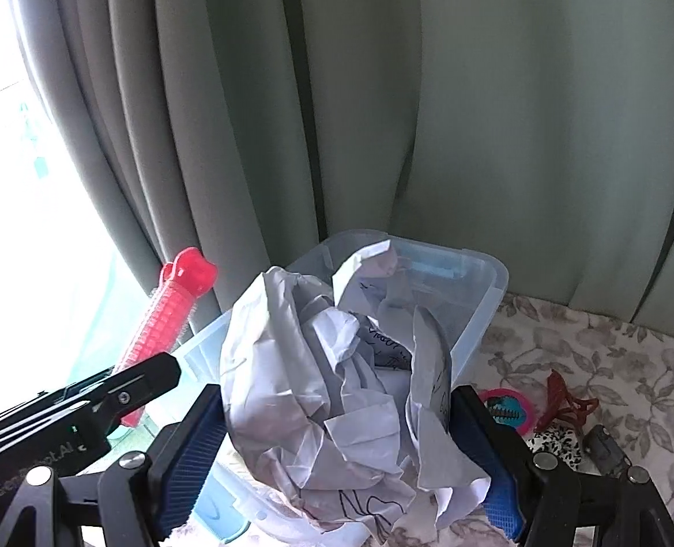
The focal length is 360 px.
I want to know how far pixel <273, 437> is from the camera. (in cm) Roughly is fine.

~10 cm.

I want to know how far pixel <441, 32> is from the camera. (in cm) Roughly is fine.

~31 cm.

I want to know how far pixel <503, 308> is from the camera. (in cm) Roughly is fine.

~48 cm.

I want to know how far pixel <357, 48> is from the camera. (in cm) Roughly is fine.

~36 cm.

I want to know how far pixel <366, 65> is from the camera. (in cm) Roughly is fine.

~37 cm.

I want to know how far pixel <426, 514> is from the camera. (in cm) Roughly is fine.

~26 cm.

